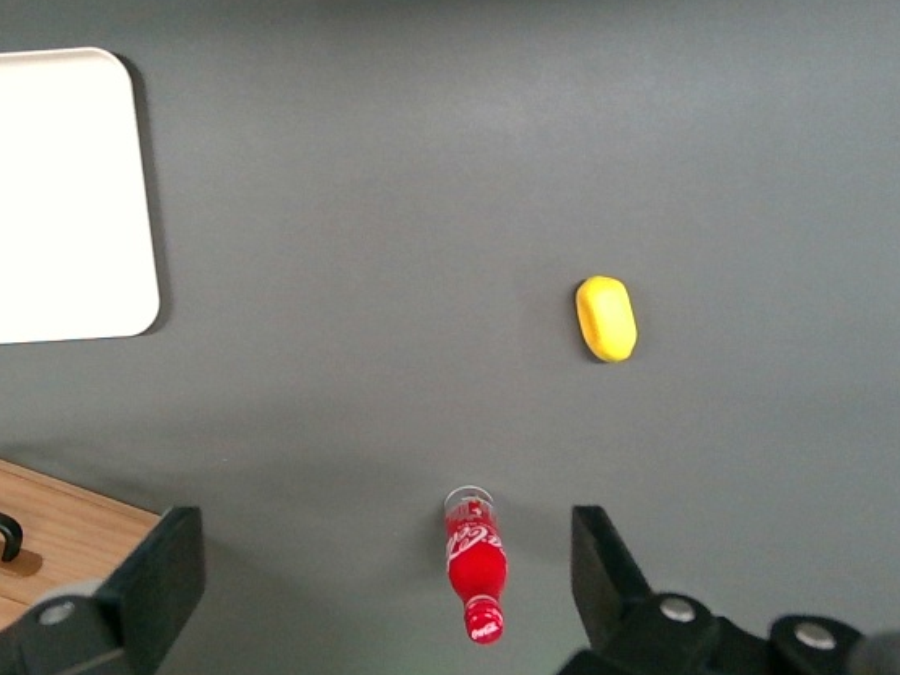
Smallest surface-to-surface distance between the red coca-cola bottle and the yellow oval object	0.17 metres
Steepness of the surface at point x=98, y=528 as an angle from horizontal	86°
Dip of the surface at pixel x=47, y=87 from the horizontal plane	0°
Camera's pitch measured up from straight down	12°
